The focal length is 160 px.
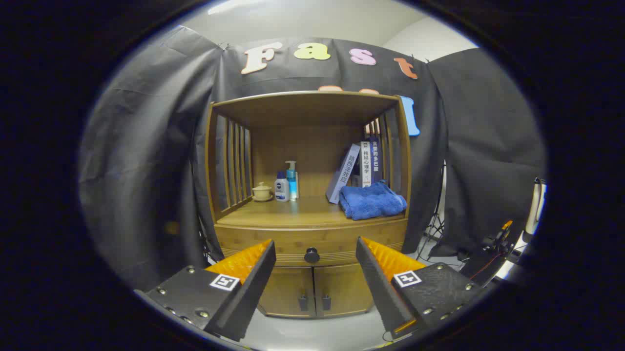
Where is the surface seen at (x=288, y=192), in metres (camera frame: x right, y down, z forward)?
(-0.119, 0.050, 0.656)

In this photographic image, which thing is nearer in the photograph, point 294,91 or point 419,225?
point 294,91

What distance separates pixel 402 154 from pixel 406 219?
0.215 meters

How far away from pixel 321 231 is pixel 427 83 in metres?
1.472

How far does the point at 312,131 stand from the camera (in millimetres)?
753

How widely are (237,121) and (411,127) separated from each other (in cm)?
100.9

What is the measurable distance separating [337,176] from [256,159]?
0.412 meters

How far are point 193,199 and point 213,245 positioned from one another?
0.351 meters

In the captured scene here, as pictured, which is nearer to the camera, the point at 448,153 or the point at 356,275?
the point at 356,275

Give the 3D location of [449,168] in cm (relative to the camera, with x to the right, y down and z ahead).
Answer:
(99.8, -11.2, 89.7)

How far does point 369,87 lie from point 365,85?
2.6 centimetres

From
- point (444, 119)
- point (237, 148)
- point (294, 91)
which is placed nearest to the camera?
point (294, 91)

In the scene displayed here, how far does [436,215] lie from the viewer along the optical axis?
102.0cm

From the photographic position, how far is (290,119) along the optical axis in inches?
24.13

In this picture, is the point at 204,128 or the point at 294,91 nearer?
the point at 294,91

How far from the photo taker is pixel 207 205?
73.0 centimetres

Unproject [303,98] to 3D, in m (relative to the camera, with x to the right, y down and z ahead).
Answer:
(-0.039, -0.285, 0.414)

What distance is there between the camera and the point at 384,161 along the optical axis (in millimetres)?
549

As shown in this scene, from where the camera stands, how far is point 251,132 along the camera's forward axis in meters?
0.708

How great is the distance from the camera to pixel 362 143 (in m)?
0.583

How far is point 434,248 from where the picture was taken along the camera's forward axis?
1.006 m

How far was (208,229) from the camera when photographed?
74.6 cm

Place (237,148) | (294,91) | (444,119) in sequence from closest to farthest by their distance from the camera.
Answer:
(294,91), (237,148), (444,119)
